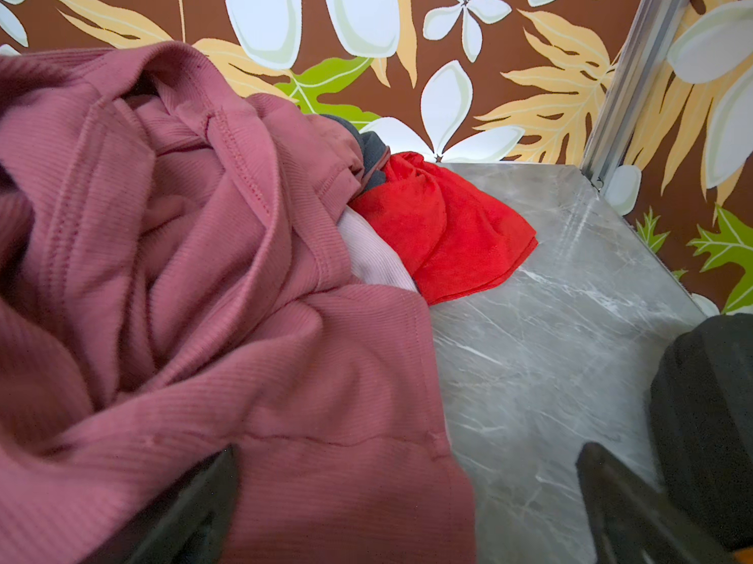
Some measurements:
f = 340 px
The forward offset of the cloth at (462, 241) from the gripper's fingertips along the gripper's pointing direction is 9 in.
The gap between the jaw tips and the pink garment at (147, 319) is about 3 in.
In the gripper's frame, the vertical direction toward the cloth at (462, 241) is down.
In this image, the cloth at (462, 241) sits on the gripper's right.
